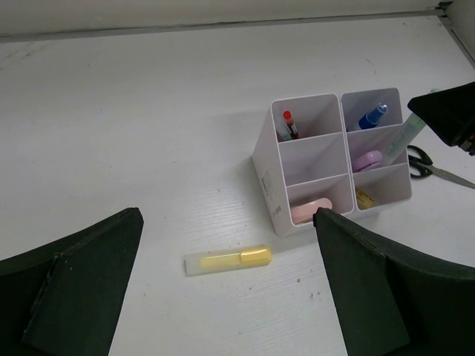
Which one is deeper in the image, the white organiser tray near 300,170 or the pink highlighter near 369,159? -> The white organiser tray.
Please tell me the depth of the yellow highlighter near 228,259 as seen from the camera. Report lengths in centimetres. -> Roughly 39.3 centimetres.
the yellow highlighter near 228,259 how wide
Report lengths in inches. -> Roughly 1.1 inches.
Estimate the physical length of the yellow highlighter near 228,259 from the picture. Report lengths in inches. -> Roughly 4.6 inches.
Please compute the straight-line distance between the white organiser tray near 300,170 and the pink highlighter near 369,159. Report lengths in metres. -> Roughly 0.120 metres.
